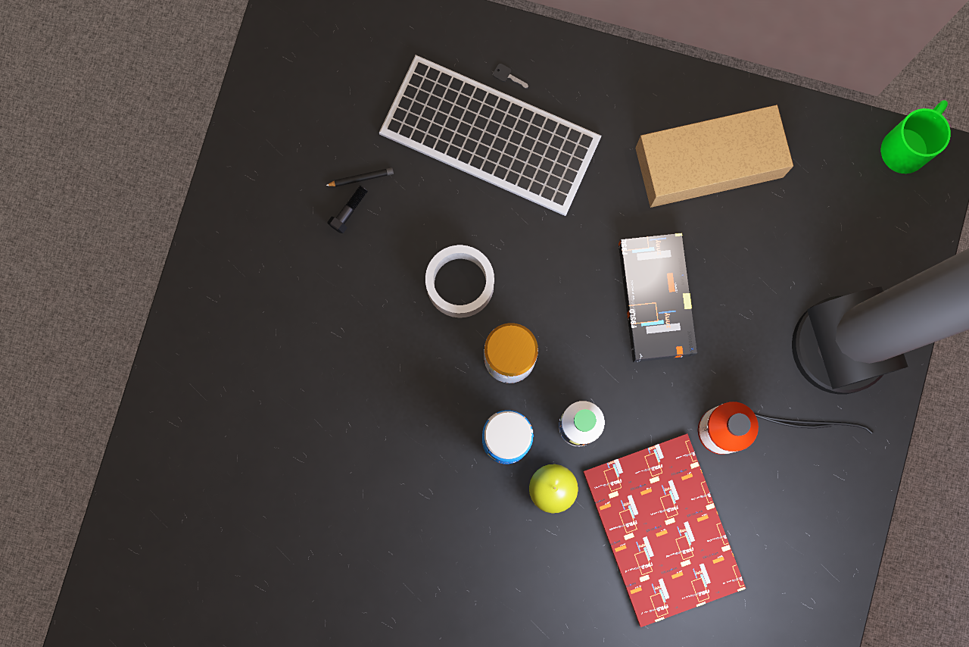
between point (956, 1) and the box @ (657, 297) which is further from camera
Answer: point (956, 1)
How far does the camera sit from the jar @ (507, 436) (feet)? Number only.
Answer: 6.2
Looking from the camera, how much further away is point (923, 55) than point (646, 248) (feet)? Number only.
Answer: 3.3
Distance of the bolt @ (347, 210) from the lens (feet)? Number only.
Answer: 6.7
